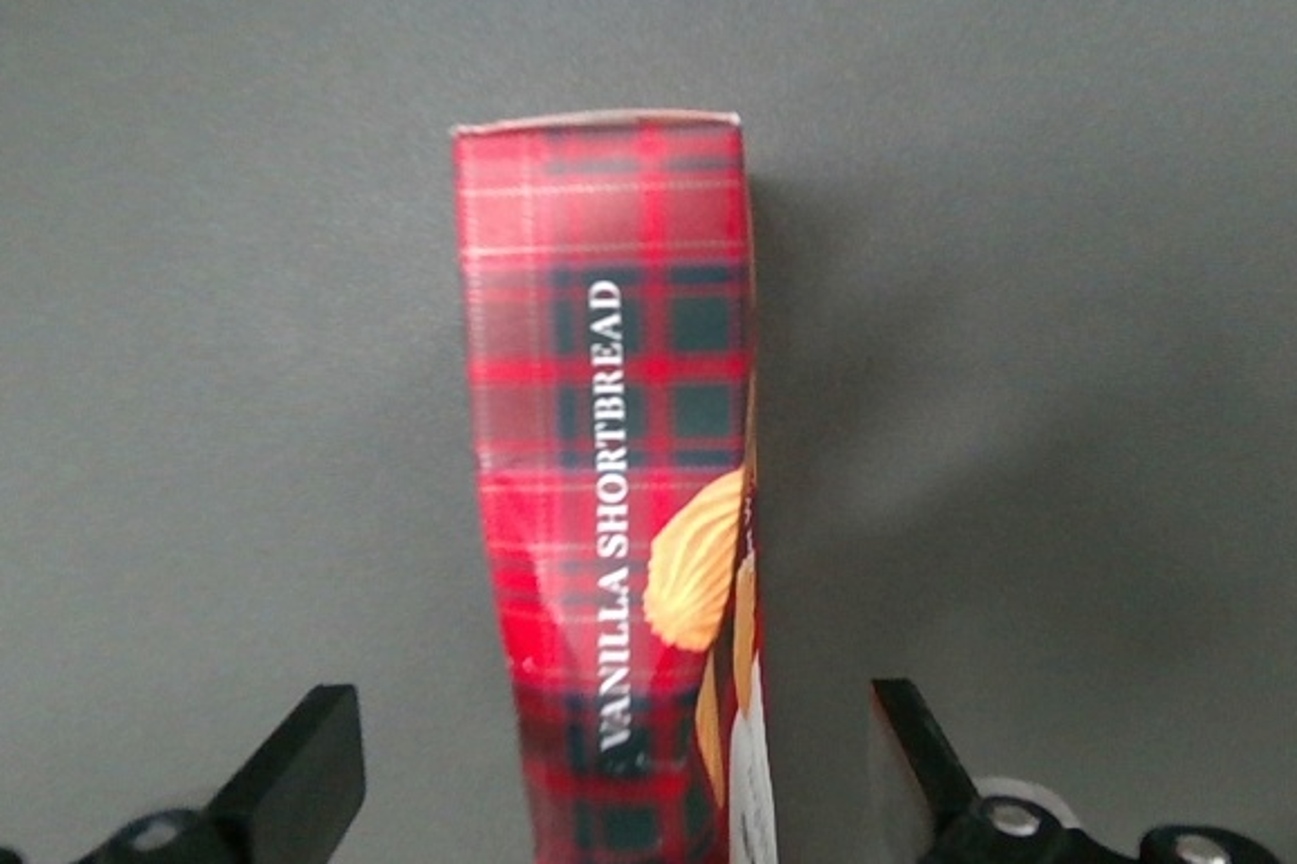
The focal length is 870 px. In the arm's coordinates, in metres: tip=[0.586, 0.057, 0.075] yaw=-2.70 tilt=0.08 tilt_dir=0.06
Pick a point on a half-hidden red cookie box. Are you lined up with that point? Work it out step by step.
Half-hidden red cookie box: pixel (613, 510)
Going straight down, the gripper lands at: (608, 687)
Error right in the picture ~ 0.008 m
Error up in the picture ~ 0.045 m
Picture right, in the arm's axes = (cos(yaw), sin(yaw)) = (cos(-2.70), sin(-2.70)) = (-0.904, -0.427)
Picture up, in the arm's axes = (-sin(yaw), cos(yaw)) = (0.427, -0.904)
Move = error right * picture right + error up * picture up = 0.008 * (-0.904, -0.427) + 0.045 * (0.427, -0.904) = (0.012, -0.044) m
New position = tip + move = (0.586, 0.057) + (0.012, -0.044) = (0.598, 0.013) m
Distance to move = sqrt(0.012**2 + (-0.044)**2) = 0.046 m
Lined up (within 0.02 m)? 0.046 >= 0.02, so no
